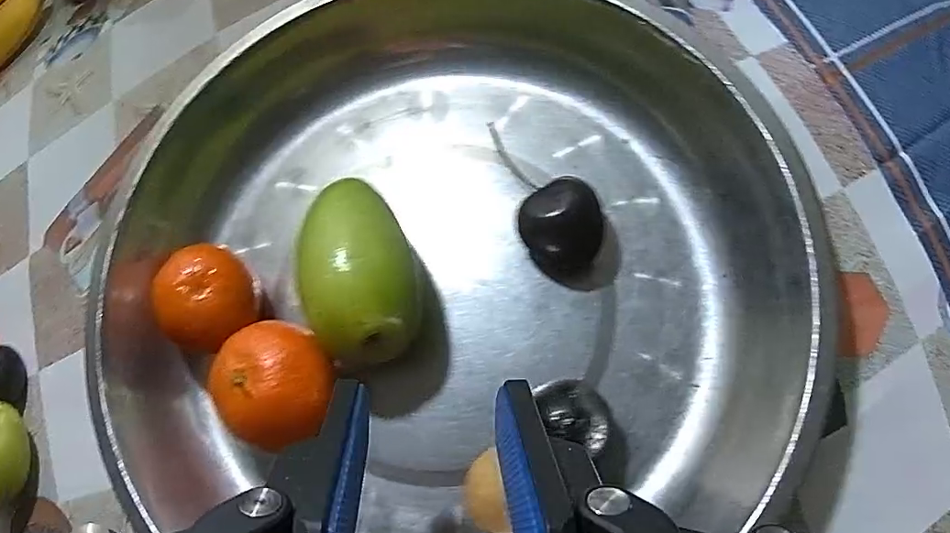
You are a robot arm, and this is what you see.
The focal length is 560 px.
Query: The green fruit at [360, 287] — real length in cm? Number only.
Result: 5.5
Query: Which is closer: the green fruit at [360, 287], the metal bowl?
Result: green fruit
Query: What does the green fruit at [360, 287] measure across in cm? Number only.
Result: 3.4
